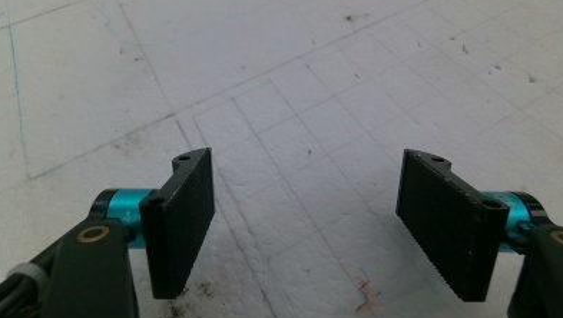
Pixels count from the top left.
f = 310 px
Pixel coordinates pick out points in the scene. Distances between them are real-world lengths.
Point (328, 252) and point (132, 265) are 6.2cm apart.
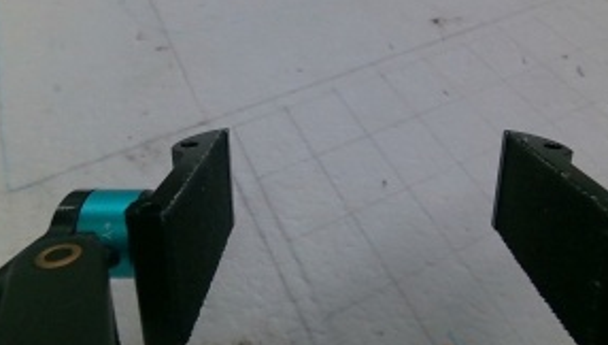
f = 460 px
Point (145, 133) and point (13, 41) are 8.6cm apart.
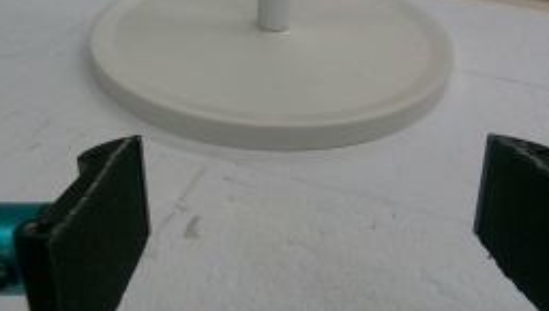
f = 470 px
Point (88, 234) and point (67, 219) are 0.7cm apart.
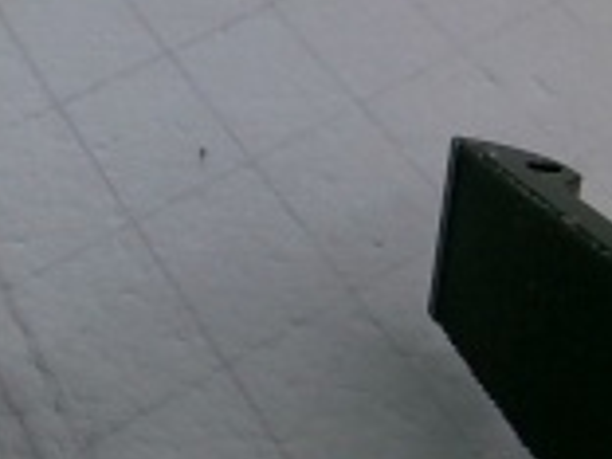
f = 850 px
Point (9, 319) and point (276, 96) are 5.4cm apart.
